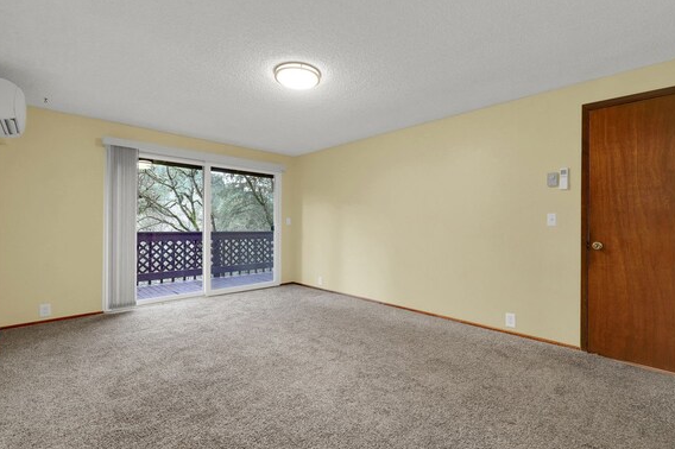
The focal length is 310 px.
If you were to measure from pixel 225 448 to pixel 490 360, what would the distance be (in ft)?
6.67

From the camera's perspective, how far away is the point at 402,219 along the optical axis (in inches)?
164

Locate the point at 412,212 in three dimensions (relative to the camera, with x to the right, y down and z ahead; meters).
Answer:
(0.99, -0.16, 4.05)

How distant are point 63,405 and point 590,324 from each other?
154 inches

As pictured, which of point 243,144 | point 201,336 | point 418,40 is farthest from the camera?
point 243,144

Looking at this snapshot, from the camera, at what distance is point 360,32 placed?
2091 millimetres

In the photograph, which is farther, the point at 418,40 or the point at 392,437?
the point at 418,40

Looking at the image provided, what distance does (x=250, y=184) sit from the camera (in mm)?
5843

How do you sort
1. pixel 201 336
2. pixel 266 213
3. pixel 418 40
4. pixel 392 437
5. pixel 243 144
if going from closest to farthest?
pixel 392 437
pixel 418 40
pixel 201 336
pixel 243 144
pixel 266 213

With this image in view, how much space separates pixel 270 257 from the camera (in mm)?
6845

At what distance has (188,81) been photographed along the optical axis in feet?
9.38

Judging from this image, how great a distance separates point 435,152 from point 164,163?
3.81m

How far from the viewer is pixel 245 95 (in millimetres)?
3161

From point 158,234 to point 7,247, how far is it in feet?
7.79

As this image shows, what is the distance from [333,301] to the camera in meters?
4.60

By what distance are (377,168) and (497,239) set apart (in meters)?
1.93

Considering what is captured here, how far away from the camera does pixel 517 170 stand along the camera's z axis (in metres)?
3.13

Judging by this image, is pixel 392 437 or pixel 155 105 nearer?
pixel 392 437

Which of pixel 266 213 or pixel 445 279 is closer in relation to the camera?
pixel 445 279

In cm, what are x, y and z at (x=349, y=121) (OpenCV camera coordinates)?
(16, -129, 394)

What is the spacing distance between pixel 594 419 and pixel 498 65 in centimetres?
249

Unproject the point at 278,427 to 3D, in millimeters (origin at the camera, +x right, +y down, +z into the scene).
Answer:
(-314, 1092, 1730)

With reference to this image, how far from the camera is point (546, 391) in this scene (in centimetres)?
206
